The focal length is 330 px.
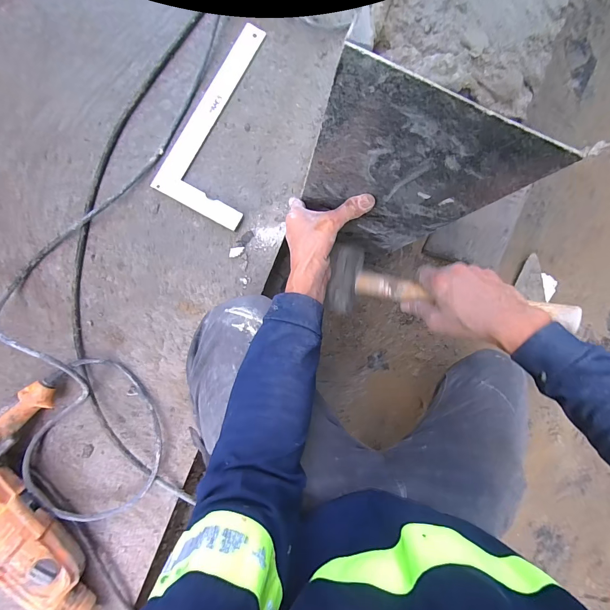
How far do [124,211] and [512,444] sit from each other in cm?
75.7

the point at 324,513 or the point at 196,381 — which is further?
the point at 196,381

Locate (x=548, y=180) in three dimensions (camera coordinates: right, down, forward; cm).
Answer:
(62.1, -31.6, 82.9)

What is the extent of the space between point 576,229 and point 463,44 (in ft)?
2.869

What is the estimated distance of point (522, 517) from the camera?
32.72 inches

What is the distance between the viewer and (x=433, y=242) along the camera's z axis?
780 mm

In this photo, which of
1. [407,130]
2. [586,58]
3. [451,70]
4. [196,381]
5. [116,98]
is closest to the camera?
[451,70]

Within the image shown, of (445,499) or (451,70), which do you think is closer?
(451,70)

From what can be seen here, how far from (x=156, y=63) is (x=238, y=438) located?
2.184ft

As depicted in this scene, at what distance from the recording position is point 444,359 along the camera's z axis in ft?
2.606

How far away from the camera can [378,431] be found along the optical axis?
0.770 metres

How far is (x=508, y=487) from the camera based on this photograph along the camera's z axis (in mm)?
491

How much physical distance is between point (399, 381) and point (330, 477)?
1.362 feet

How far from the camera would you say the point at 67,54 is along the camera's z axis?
586mm

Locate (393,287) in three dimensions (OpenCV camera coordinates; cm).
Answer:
(12.8, -2.5, 47.1)

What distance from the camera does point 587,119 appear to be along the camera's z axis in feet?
2.884

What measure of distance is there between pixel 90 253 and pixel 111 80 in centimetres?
31.2

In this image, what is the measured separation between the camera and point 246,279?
0.596 m

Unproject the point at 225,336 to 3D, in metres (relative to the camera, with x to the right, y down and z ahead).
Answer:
(-0.097, 0.038, 0.400)

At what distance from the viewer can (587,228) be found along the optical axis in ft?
2.850

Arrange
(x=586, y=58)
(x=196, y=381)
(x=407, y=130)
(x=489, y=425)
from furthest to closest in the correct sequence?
(x=586, y=58) > (x=489, y=425) > (x=196, y=381) > (x=407, y=130)

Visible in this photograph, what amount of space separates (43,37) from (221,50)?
0.311 m
